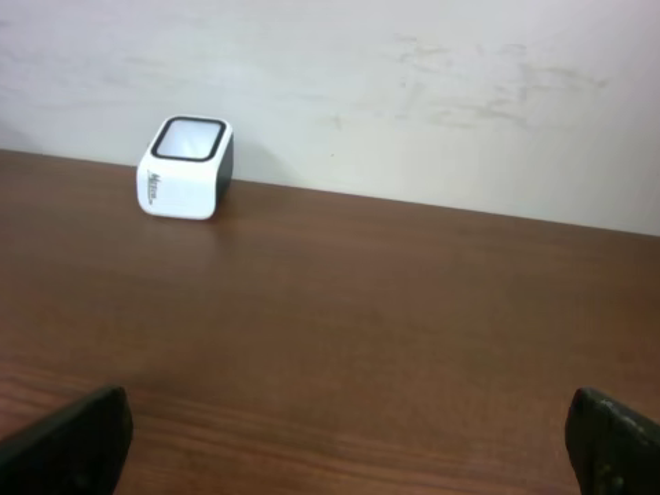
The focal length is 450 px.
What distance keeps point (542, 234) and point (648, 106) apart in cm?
19.8

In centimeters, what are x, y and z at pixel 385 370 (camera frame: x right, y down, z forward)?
(4.3, 9.4, 34.0)

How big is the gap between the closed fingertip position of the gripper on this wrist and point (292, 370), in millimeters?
247

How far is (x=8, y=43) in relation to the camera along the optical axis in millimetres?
605

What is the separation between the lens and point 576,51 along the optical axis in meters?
0.51

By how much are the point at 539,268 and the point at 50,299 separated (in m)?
0.49

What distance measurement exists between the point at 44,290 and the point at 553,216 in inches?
24.00

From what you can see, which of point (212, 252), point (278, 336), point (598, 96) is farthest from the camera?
point (598, 96)

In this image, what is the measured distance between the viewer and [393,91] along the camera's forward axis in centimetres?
56.4

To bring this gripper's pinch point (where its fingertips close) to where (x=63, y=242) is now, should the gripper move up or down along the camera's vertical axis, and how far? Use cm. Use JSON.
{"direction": "up", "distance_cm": 3.9}

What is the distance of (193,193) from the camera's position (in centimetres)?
51.2

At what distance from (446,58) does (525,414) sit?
41.5 cm

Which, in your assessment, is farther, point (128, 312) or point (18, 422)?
point (128, 312)

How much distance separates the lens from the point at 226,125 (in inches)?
22.26

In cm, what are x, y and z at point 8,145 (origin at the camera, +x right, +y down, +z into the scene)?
(-48.0, -15.4, 67.9)

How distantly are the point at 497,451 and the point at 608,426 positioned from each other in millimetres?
236

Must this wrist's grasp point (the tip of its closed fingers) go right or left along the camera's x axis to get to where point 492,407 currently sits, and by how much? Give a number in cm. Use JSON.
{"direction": "right", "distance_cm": 11.4}

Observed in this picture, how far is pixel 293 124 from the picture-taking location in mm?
602

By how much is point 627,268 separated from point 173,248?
20.46 inches

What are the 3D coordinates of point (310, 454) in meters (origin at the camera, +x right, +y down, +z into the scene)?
(-0.012, 0.127, 0.274)

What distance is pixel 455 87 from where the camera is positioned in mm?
550

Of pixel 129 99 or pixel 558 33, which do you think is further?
pixel 129 99

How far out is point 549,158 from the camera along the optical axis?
1.893 ft

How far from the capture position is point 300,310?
39.8 cm

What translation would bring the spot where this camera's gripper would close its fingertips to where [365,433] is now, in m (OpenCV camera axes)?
(0.020, 0.086, 0.194)

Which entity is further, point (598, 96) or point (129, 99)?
point (129, 99)

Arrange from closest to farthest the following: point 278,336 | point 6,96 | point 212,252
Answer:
point 278,336
point 212,252
point 6,96
